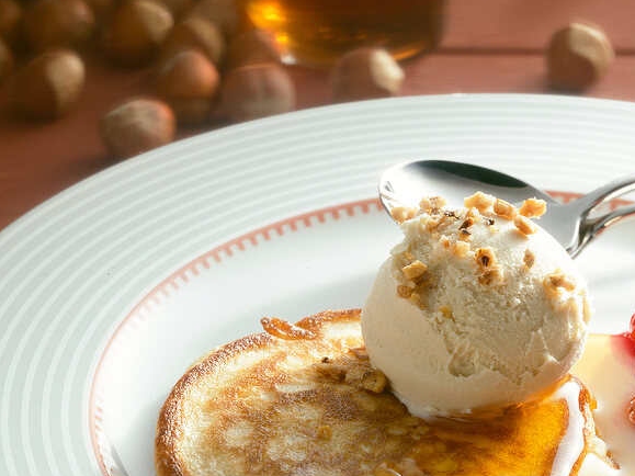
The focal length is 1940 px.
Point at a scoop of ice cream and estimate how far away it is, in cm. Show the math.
Pixel: (475, 307)
Opposite edges: (384, 372), (559, 247)
Size in the image = √((559 - 384)² + (372 - 247)²) = 215 px
Physical size ≈ 4.7 cm
Distance from the camera = focal length × physical size / size in the image = 1940 × 4.7 / 215 = 42.4 cm
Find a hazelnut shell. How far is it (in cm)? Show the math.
Pixel: (47, 86)
Opposite edges: (14, 112), (80, 59)
Size in the image = √((80 - 14)² + (112 - 59)²) = 85 px
Physical size ≈ 2.4 cm
Distance from the camera = focal length × physical size / size in the image = 1940 × 2.4 / 85 = 54.8 cm
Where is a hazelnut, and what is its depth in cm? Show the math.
Pixel: (365, 76)
Opposite edges: (329, 80), (401, 69)
Size in the image = √((401 - 329)² + (80 - 69)²) = 73 px
Physical size ≈ 2.1 cm
Distance from the camera = focal length × physical size / size in the image = 1940 × 2.1 / 73 = 55.8 cm
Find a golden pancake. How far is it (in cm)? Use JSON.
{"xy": [365, 463], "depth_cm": 40.9}
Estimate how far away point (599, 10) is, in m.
0.635
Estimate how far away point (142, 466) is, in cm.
41.3
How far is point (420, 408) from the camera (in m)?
0.427
